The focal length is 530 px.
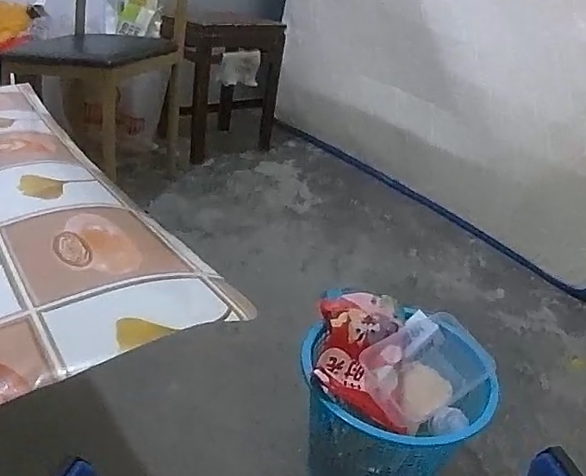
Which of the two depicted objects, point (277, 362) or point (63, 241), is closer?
point (63, 241)

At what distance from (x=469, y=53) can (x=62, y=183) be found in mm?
1325

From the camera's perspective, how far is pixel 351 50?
5.735 feet

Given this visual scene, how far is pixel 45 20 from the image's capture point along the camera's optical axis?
6.404ft

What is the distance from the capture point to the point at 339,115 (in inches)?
71.97

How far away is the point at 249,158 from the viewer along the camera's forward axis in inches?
70.17

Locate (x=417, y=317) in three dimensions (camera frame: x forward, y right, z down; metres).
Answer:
(0.703, 0.169, 0.106)

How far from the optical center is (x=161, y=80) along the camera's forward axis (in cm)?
162.9

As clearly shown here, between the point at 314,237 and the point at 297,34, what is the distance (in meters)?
0.981

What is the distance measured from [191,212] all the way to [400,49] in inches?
32.40

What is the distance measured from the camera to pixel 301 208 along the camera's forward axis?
149.8 centimetres

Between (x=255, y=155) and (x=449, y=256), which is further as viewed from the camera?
(x=255, y=155)

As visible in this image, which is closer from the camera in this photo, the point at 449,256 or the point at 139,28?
the point at 449,256

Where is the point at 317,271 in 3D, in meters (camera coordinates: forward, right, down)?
(1.227, 0.057, 0.076)

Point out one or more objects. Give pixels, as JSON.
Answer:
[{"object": "wooden chair", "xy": [109, 46]}, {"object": "blue mesh trash basket", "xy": [384, 451]}]

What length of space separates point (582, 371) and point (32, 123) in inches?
43.69

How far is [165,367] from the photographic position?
0.894m

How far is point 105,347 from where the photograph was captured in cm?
22.7
